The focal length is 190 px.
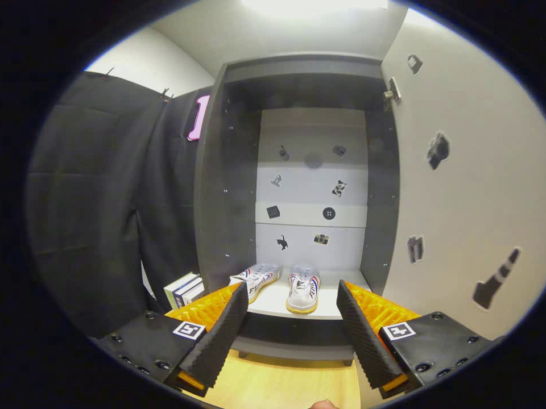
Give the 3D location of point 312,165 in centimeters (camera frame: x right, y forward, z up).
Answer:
(11.7, 54.5, 13.7)

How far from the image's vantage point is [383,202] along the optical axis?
369mm

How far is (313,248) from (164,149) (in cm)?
92.3

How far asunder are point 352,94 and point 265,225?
0.51m

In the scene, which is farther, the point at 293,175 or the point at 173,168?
the point at 173,168

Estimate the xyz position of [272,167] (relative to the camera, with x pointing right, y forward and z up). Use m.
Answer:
(-0.005, 0.575, 0.132)

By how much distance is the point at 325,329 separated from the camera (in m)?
0.41

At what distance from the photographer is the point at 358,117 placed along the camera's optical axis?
1.640ft

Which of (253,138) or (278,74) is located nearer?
(278,74)

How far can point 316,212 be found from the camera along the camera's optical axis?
540mm

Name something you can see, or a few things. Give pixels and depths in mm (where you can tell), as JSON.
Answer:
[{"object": "grey shoe cabinet", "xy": [213, 187], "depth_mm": 359}, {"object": "wooden floor", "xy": [288, 386]}]

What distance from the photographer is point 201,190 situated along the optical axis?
32.3cm

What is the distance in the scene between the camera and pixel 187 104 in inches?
32.20

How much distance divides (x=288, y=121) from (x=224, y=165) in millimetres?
310

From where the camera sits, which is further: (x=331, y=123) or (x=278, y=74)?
(x=331, y=123)

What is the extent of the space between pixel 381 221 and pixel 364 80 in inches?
14.90

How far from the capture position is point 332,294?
0.38 meters

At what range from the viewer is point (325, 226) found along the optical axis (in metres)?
0.53
